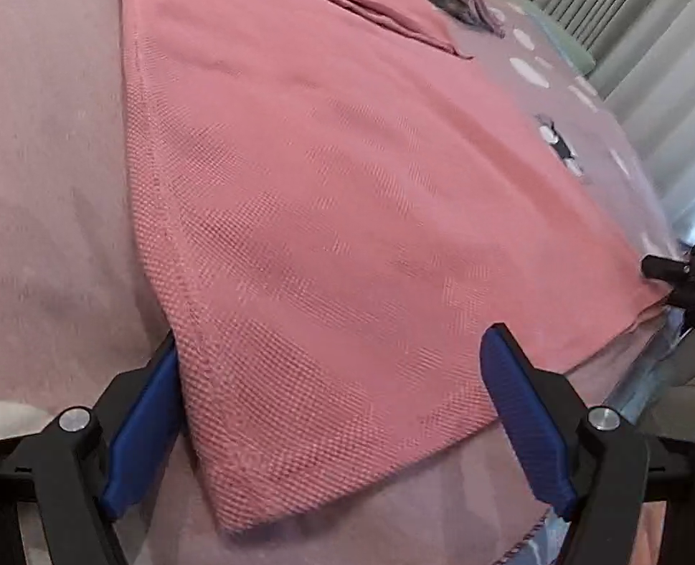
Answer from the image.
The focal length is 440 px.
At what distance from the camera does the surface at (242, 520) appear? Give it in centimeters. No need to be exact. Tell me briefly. About 9 cm from the camera.
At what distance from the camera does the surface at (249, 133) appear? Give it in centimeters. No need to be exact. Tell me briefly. About 17 cm from the camera.
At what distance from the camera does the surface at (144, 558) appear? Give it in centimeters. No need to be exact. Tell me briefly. About 8 cm from the camera.
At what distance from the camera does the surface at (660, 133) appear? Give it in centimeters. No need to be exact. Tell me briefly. About 113 cm from the camera.
